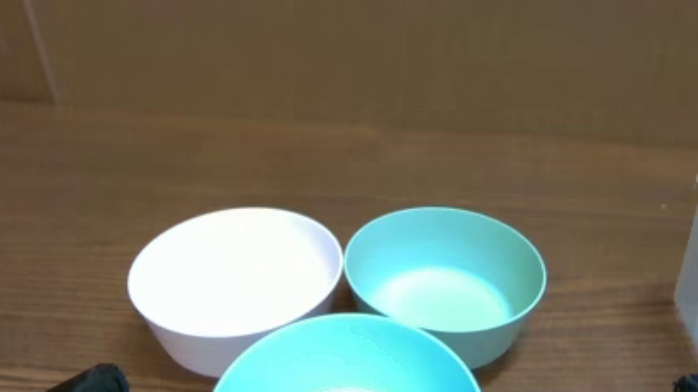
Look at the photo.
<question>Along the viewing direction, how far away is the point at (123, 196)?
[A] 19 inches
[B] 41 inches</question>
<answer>[A]</answer>
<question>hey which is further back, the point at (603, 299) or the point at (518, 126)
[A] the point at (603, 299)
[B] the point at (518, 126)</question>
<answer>[B]</answer>
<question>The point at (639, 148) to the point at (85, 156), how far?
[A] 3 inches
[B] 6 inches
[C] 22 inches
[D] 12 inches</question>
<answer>[C]</answer>
